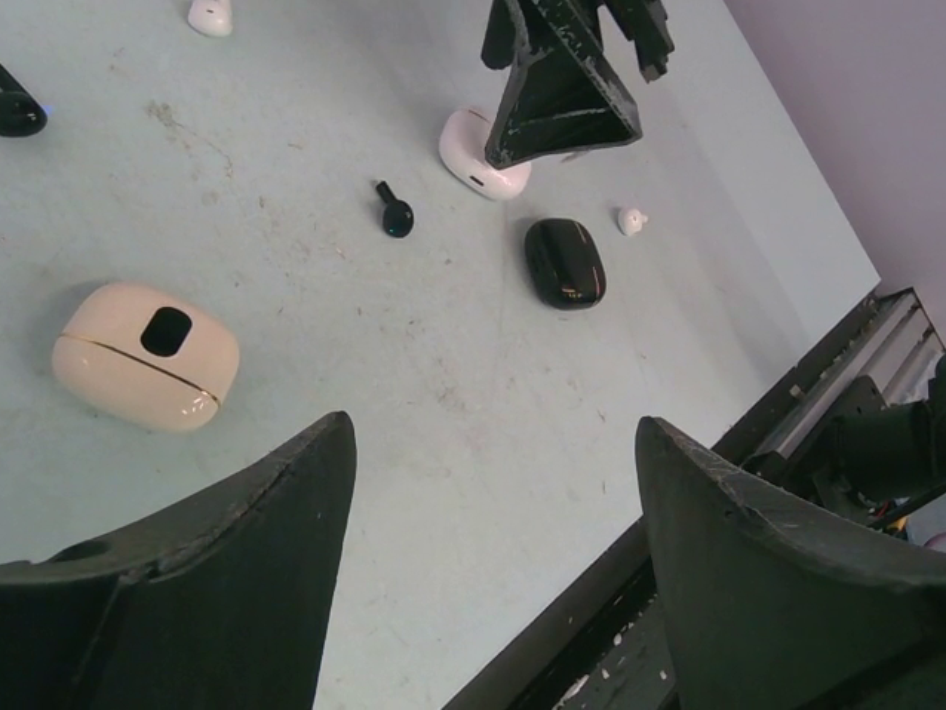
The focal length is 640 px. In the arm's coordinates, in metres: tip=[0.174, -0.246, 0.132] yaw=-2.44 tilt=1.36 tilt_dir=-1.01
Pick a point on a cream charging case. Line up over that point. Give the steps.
Cream charging case: at (144, 355)
Spot straight below the gripper: (308, 517)
Error right in the picture ≈ -0.069 m
Error up in the picture ≈ 0.041 m
Picture right, in the arm's axes = (cos(yaw), sin(yaw)) = (cos(-2.44), sin(-2.44)) = (-0.764, -0.645)
Picture up, in the arm's axes = (-sin(yaw), cos(yaw)) = (0.645, -0.764)
Move = error right × picture right + error up × picture up = -0.069 × (-0.764, -0.645) + 0.041 × (0.645, -0.764) = (0.079, 0.013) m
Goal = tip + move = (0.174, -0.246) + (0.079, 0.013) = (0.253, -0.233) m
Distance to move = √(0.079² + 0.013²) = 0.080 m
Lined up to begin with (within 0.02 m)? 0.080 ≥ 0.02, so no
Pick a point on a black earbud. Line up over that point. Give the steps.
Black earbud: at (14, 113)
Spot straight below the gripper: (308, 517)
Error right in the picture ≈ -0.127 m
Error up in the picture ≈ 0.126 m
Picture right, in the arm's axes = (cos(yaw), sin(yaw)) = (cos(-2.44), sin(-2.44)) = (-0.764, -0.645)
Picture up, in the arm's axes = (-sin(yaw), cos(yaw)) = (0.645, -0.764)
Move = error right × picture right + error up × picture up = -0.127 × (-0.764, -0.645) + 0.126 × (0.645, -0.764) = (0.178, -0.014) m
Goal = tip + move = (0.174, -0.246) + (0.178, -0.014) = (0.352, -0.260) m
Distance to move = √(0.178² + (-0.014)²) = 0.179 m
Lined up to begin with (within 0.02 m)? 0.179 ≥ 0.02, so no
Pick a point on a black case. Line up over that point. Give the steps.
Black case: at (564, 258)
Spot straight below the gripper: (308, 517)
Error right in the picture ≈ 0.114 m
Error up in the picture ≈ 0.147 m
Picture right, in the arm's axes = (cos(yaw), sin(yaw)) = (cos(-2.44), sin(-2.44)) = (-0.764, -0.645)
Picture up, in the arm's axes = (-sin(yaw), cos(yaw)) = (0.645, -0.764)
Move = error right × picture right + error up × picture up = 0.114 × (-0.764, -0.645) + 0.147 × (0.645, -0.764) = (0.008, -0.186) m
Goal = tip + move = (0.174, -0.246) + (0.008, -0.186) = (0.182, -0.432) m
Distance to move = √(0.008² + (-0.186)²) = 0.186 m
Lined up to begin with (within 0.02 m)? 0.186 ≥ 0.02, so no
